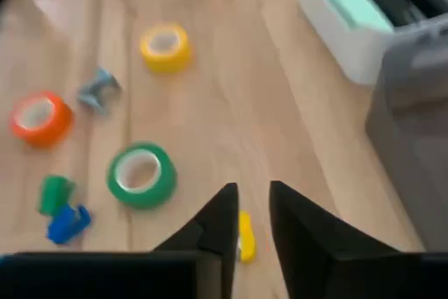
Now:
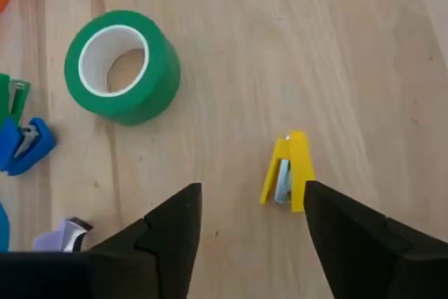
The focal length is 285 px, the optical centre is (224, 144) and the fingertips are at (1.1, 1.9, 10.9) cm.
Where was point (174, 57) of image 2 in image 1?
[173, 170]
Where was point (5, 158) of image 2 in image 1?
[57, 231]
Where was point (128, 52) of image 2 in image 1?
[146, 166]
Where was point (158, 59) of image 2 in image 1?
[165, 170]
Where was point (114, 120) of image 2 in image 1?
[133, 206]
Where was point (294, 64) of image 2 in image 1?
[245, 175]
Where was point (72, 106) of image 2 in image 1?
[104, 198]
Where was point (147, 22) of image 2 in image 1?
[159, 149]
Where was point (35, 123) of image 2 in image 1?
[80, 208]
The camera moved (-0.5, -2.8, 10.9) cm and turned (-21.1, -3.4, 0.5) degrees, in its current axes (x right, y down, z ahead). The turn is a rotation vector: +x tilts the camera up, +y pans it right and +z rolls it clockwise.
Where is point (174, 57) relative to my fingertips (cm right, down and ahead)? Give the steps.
In image 1: (173, 170)
Lens distortion: small
With the camera's turn undone = (173, 170) rotated by (21.1, 3.4, -0.5) degrees = (189, 63)
Disparity in x = 189 - 174 = 15 px
Pixels from centre = 189 - 224 = -35 px
Depth = (focal length × move right - pixels from centre × move ahead) / disparity = (285 × (-0.5) - (-35) × 10.9) / 15 = (-142.5 - (-381.5)) / 15 = 239 / 15 = 15.9 cm
Right of the camera = (x - centre x) × depth / focal length = (174 - 224) × 15.9 / 285 = -2.8 cm
Down from the camera = (y - centre y) × depth / focal length = (57 - 144) × 15.9 / 285 = -4.9 cm
From the fingertips = (right, down, depth) - fingertips = (-2.8, -4.9, 15.9) - (1.1, 1.9, 10.9) = (-3.9, -6.8, 5.0) cm
Between the fingers? no
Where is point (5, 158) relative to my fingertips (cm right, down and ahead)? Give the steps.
In image 1: (57, 231)
Lens distortion: small
With the camera's turn undone = (57, 231) rotated by (21.1, 3.4, -0.5) degrees = (86, 124)
Disparity in x = 86 - 5 = 81 px
Pixels from centre = 86 - 224 = -138 px
Depth = (focal length × move right - pixels from centre × move ahead) / disparity = (285 × (-0.5) - (-138) × 10.9) / 81 = (-142.5 - (-1504.2)) / 81 = 1361.7 / 81 = 16.8 cm
Right of the camera ≈ -13.1 cm
Down from the camera ≈ 0.8 cm
From the fingertips = (right, down, depth) - fingertips = (-13.1, 0.8, 16.8) - (1.1, 1.9, 10.9) = (-14.2, -1.1, 5.9) cm
Between the fingers? no
